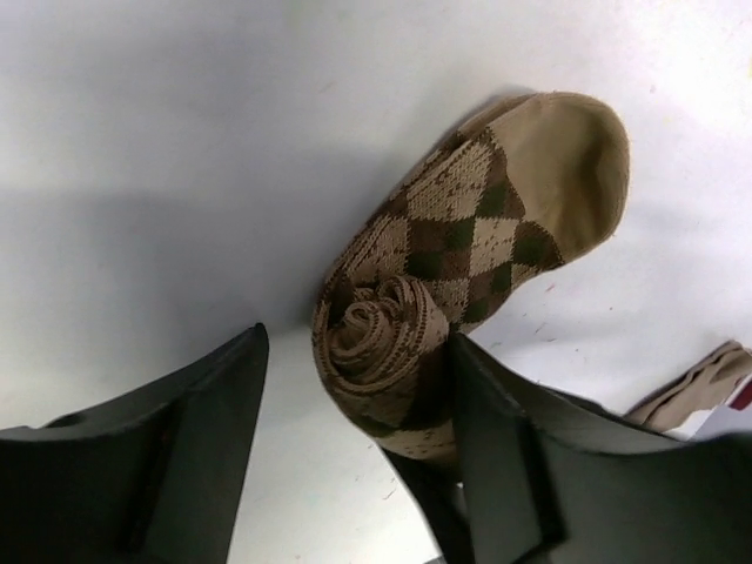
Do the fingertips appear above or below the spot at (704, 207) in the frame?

below

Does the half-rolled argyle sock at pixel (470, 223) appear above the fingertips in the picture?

yep

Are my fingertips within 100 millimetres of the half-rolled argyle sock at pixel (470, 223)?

yep

